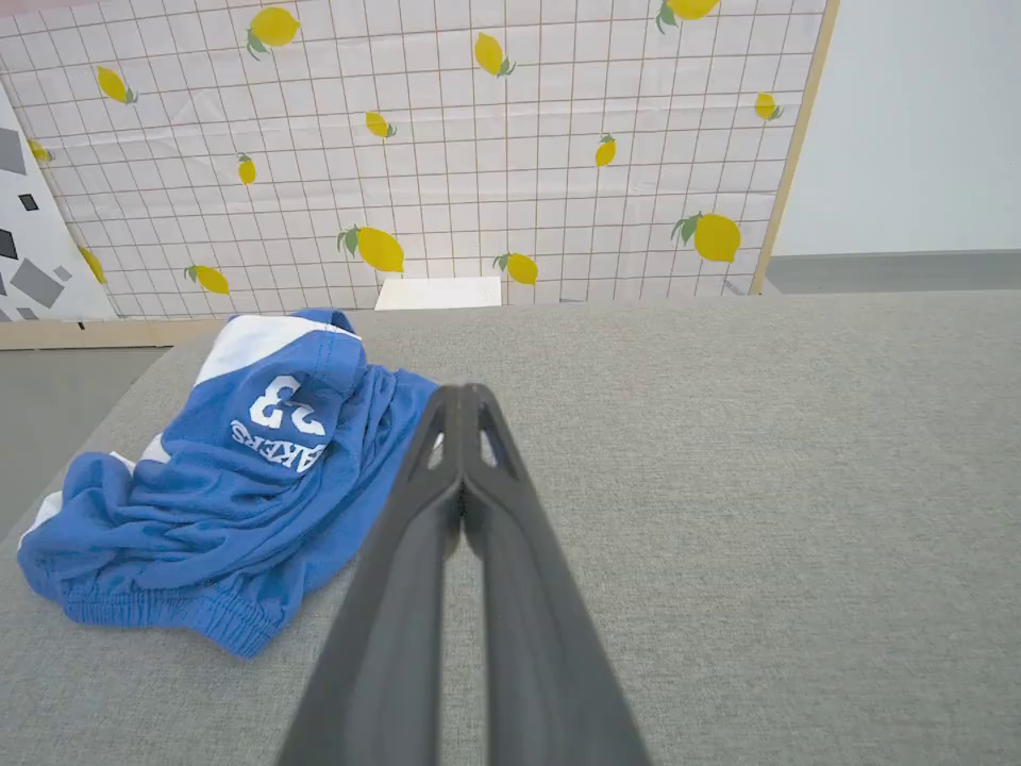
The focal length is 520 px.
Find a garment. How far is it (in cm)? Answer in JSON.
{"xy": [189, 538], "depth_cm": 21.5}
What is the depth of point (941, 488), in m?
0.246
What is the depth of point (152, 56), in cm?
76.4
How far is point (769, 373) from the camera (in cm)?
33.1
